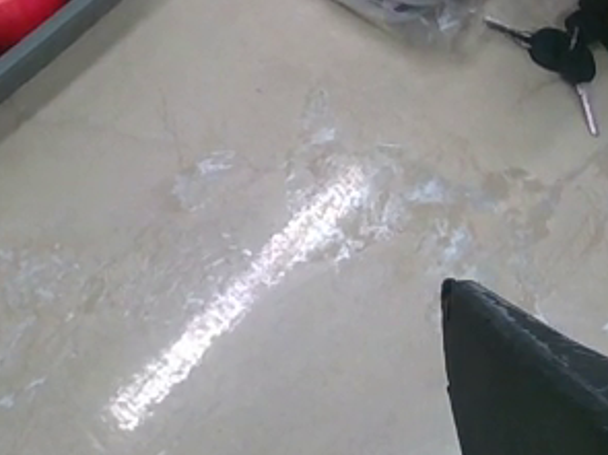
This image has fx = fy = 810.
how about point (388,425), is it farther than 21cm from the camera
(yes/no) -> Yes
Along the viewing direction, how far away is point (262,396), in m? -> That's 0.439m.
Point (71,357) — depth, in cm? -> About 42.6cm from the camera.
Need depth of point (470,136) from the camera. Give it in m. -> 0.518m from the camera.
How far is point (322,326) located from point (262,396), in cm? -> Around 5.2cm.
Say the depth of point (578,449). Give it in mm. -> 93mm from the camera.
